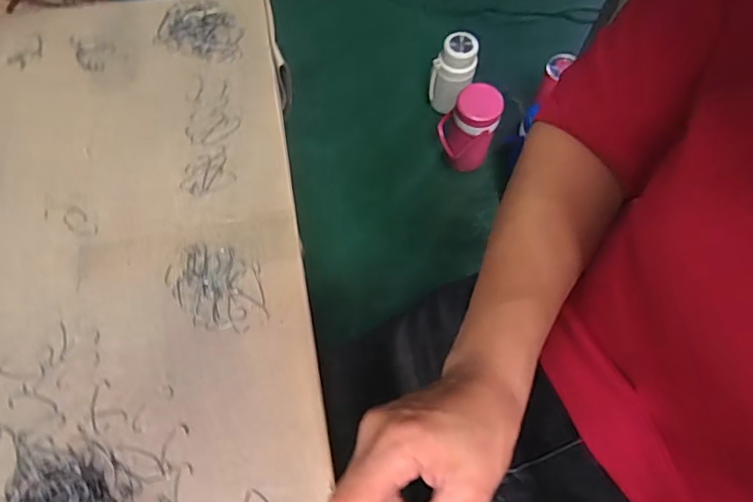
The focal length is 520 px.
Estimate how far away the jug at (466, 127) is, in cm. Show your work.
Endpoints: (484, 82), (452, 167)
Physical size ~ 22.7 cm
Size in pixels = sqrt((484 - 452)**2 + (167 - 82)**2) = 91 px
Distance from the camera = focal length * physical size / size in pixels = 520 * 22.7 / 91 = 129.7 cm
